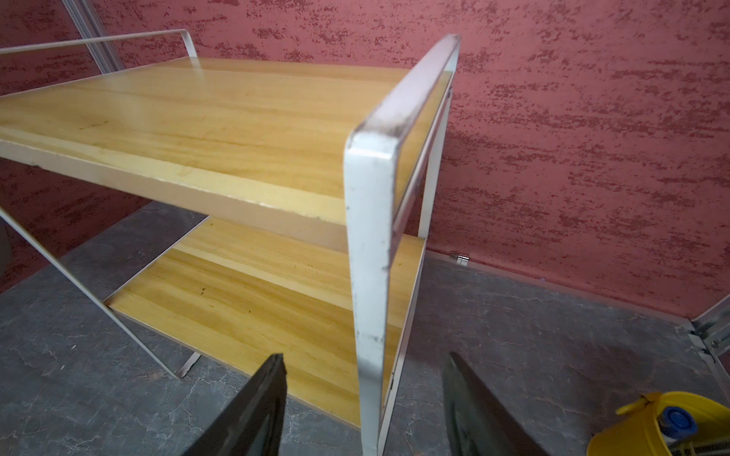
Report the depth value at the spot at pixel (625, 176). Measure in inches. Format: JSON

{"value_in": 13.9}

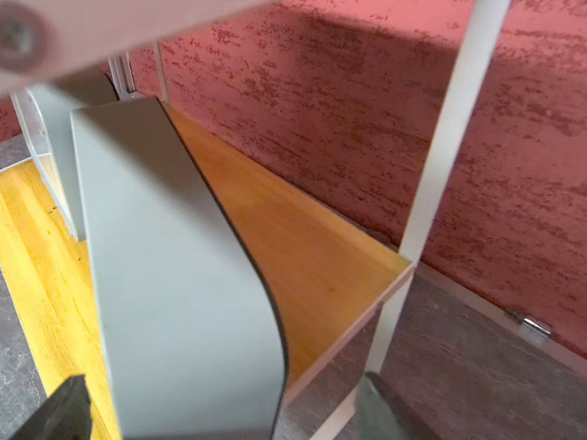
Report the depth value at the spot at pixel (258, 66). Measure in inches. Format: JSON

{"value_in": 19.5}

